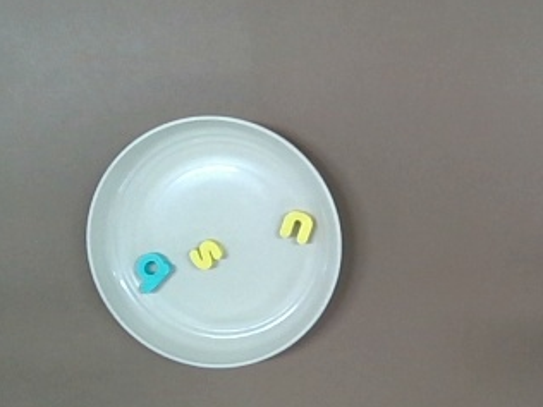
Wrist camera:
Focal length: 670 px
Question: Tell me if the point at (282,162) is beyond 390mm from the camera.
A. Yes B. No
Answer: A

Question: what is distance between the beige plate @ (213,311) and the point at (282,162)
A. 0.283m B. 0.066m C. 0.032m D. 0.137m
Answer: D

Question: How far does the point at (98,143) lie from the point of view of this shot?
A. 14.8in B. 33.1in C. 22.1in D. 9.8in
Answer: C

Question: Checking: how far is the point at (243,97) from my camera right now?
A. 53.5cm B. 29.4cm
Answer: A

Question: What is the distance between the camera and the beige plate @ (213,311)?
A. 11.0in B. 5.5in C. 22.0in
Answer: C

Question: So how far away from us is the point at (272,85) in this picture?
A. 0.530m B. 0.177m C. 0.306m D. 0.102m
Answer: A

